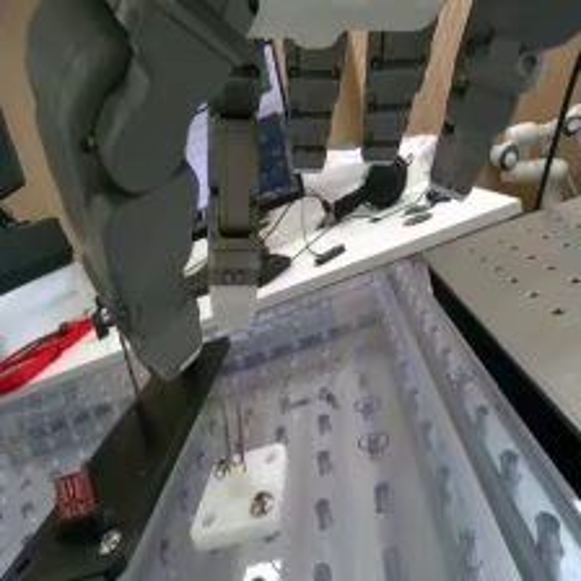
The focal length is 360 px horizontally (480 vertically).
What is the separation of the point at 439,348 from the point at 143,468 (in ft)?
0.604

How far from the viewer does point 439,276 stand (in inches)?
12.10

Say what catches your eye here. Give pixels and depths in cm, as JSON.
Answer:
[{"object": "small white block", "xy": [239, 499], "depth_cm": 16.0}, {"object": "black strip", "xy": [156, 434], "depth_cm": 23.3}]

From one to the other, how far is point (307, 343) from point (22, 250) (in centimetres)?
128.9

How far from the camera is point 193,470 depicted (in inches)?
7.92

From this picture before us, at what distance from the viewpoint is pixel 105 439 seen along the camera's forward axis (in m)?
0.251

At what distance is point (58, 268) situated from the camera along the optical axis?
1280 millimetres

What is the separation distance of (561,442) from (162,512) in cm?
18.9

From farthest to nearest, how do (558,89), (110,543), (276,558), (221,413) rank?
(558,89)
(221,413)
(110,543)
(276,558)

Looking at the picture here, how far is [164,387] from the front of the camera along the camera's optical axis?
0.951ft

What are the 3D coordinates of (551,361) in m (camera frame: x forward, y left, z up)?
(0.173, -0.126, -0.027)

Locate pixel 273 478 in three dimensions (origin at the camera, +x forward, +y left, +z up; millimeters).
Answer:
(164, 10, -66)

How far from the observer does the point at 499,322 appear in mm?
216

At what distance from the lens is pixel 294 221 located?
1.168m

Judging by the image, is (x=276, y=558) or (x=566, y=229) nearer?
(x=276, y=558)

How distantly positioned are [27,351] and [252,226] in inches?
41.39

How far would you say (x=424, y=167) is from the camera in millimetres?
1022

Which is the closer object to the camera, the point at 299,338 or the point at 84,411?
the point at 299,338
